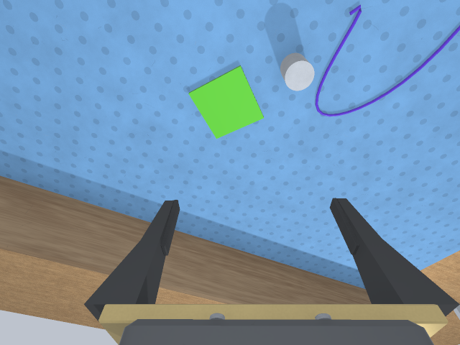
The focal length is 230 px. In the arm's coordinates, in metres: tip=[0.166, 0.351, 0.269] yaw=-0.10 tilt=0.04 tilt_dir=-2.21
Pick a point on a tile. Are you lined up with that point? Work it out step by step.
Tile: pixel (227, 103)
Spot straight below the gripper: (245, 67)
Offset right in the picture ≈ -0.030 m
Offset up in the picture ≈ -0.055 m
Picture right, in the arm's axes = (cos(yaw), sin(yaw)) = (cos(-0.10), sin(-0.10)) = (0.995, -0.100)
Picture up, in the arm's axes = (-sin(yaw), cos(yaw)) = (0.100, 0.995)
Move = offset right * picture right + offset up * picture up = -0.030 * (0.995, -0.100) + (-0.055) * (0.100, 0.995) = (-0.035, -0.052) m
Goal = tip + move = (0.166, 0.351) + (-0.035, -0.052) = (0.131, 0.299) m
Length of the move = sqrt((-0.035)^2 + (-0.052)^2) = 0.063 m
Lined up (within 0.02 m)? 0.063 >= 0.02, so no
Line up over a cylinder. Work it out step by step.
Cylinder: pixel (297, 72)
Spot straight below the gripper: (245, 67)
Offset right in the picture ≈ 0.071 m
Offset up in the picture ≈ 0.005 m (measured in the arm's xy plane; from this camera angle, the point appears below the landing spot)
Picture right, in the arm's axes = (cos(yaw), sin(yaw)) = (cos(-0.10), sin(-0.10)) = (0.995, -0.100)
Picture up, in the arm's axes = (-sin(yaw), cos(yaw)) = (0.100, 0.995)
Move = offset right * picture right + offset up * picture up = 0.071 * (0.995, -0.100) + 0.005 * (0.100, 0.995) = (0.071, -0.002) m
Goal = tip + move = (0.166, 0.351) + (0.071, -0.002) = (0.237, 0.349) m
Length of the move = sqrt(0.071^2 + (-0.002)^2) = 0.071 m
Lined up before the move (within 0.02 m)? 0.071 >= 0.02, so no
